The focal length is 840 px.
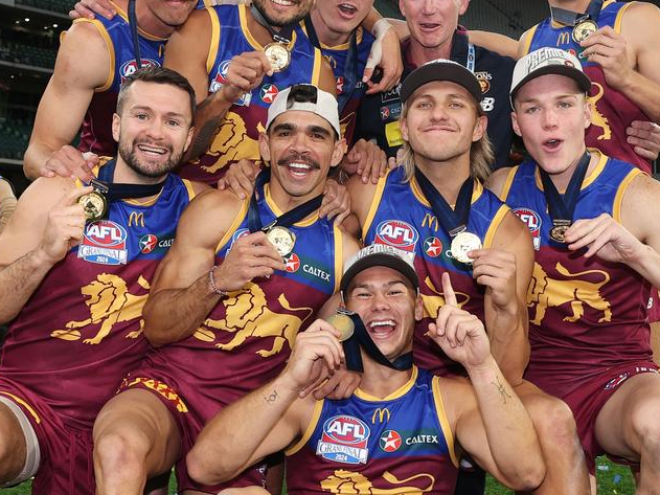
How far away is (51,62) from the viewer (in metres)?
37.3

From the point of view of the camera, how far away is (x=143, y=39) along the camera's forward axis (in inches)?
182

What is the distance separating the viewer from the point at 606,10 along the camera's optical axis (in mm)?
4685

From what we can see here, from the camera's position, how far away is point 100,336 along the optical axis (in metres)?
3.83

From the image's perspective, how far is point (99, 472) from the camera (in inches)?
124

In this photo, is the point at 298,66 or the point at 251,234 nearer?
the point at 251,234

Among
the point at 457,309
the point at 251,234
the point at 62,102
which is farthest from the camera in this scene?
the point at 62,102

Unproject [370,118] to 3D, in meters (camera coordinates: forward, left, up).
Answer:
(4.88, -0.24, 0.74)

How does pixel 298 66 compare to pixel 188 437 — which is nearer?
pixel 188 437

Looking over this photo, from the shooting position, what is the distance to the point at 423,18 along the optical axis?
15.3 feet

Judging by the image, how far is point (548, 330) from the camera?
3956mm

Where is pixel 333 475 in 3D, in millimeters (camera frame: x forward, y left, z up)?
(3187, -12, -872)

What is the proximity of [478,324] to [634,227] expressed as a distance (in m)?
1.24

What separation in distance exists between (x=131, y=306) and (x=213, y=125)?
3.24ft

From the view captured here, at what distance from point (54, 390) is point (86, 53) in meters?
1.81

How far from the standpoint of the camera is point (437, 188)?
3.91 m

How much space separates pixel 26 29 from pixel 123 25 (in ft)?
124

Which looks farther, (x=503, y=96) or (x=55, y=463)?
(x=503, y=96)

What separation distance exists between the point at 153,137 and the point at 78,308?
834 mm

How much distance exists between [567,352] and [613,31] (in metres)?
1.64

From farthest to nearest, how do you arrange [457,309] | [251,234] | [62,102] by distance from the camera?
[62,102] → [251,234] → [457,309]

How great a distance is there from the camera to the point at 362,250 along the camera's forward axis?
3.45m

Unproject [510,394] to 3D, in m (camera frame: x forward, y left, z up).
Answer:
(2.98, -0.65, -0.53)
